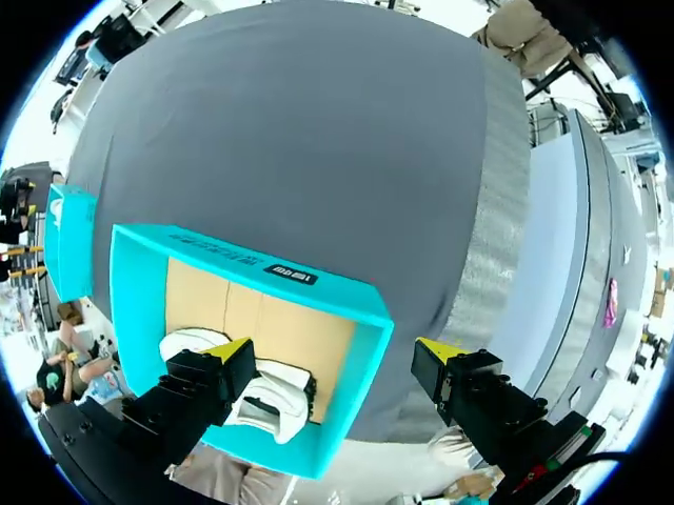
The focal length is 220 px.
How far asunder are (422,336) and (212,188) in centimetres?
41.7

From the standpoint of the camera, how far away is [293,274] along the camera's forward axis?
24.8cm

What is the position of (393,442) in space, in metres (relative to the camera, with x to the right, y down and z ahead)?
(0.126, 0.402, 0.348)

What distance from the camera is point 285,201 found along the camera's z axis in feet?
1.024

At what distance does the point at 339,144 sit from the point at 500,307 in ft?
1.268

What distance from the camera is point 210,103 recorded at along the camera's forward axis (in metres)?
0.303

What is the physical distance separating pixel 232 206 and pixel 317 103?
0.216m

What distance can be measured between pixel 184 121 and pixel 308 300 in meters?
0.438

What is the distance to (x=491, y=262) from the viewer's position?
304mm

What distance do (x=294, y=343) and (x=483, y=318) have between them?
0.321 m

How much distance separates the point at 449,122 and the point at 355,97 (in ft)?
0.532

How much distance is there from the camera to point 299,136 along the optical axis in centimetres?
30.3

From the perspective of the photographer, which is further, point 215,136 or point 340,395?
point 215,136

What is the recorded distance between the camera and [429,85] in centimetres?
28.2

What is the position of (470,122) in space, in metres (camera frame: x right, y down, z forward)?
(0.237, -0.238, 0.284)

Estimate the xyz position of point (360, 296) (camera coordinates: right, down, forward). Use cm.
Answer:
(2.7, 4.1, 23.2)

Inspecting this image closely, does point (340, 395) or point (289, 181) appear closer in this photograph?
point (340, 395)

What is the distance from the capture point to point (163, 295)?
328 mm

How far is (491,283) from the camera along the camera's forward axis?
1.007 feet

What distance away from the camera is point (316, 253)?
1.037 feet
